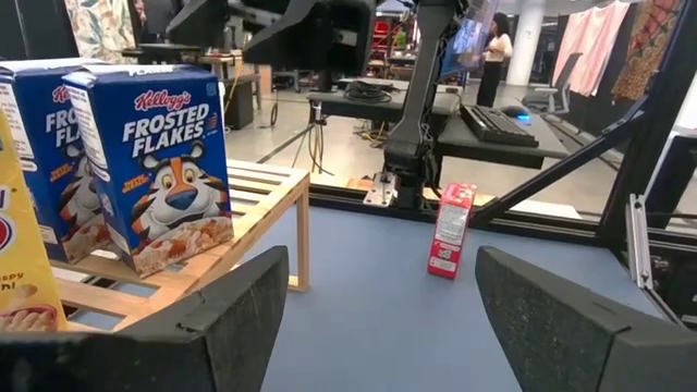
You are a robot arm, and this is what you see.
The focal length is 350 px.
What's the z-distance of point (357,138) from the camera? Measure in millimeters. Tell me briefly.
3975 mm.
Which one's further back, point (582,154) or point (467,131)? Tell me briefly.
Point (467,131), I'd say.
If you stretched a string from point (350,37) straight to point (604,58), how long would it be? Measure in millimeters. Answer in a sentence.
I get 4928 mm.
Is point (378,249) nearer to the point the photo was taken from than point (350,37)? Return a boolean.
False
